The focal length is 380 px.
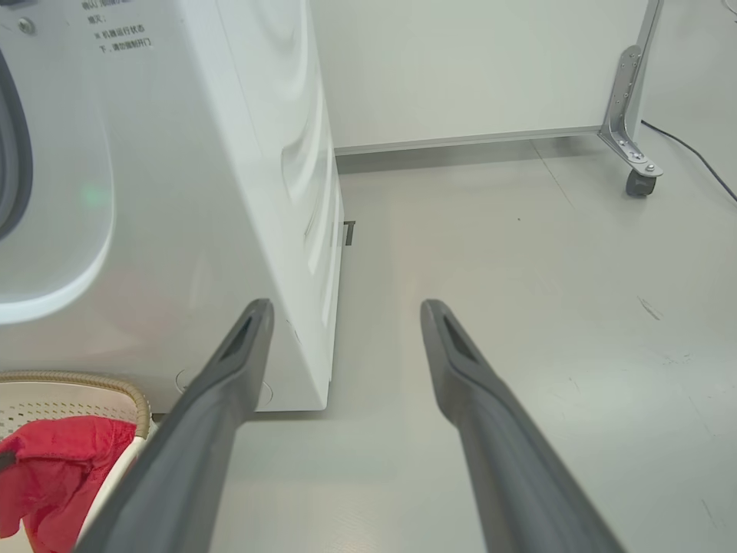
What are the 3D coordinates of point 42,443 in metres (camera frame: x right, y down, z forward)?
(-0.286, 0.148, 0.298)

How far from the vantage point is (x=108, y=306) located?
30.4cm

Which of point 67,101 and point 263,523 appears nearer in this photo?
point 67,101

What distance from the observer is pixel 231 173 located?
0.737 feet

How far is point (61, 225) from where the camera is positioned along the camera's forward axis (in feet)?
0.873

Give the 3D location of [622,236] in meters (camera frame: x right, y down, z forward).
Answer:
(0.426, -0.068, 0.671)

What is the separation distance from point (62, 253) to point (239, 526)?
31.6cm

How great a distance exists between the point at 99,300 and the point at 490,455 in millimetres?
343

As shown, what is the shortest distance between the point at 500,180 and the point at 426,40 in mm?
314

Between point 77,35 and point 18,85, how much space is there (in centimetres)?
7.0

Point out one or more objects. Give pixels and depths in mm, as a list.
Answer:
- caster (639, 180): 726 mm
- white washing machine (186, 192): 232 mm

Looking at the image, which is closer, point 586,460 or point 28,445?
point 28,445

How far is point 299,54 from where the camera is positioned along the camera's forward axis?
0.429 m

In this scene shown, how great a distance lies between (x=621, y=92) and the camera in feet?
2.413

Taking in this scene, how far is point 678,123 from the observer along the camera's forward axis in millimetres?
944

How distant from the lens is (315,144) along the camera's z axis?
48.5 centimetres

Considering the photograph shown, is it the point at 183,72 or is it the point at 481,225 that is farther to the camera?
the point at 481,225

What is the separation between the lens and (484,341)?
53.4 centimetres
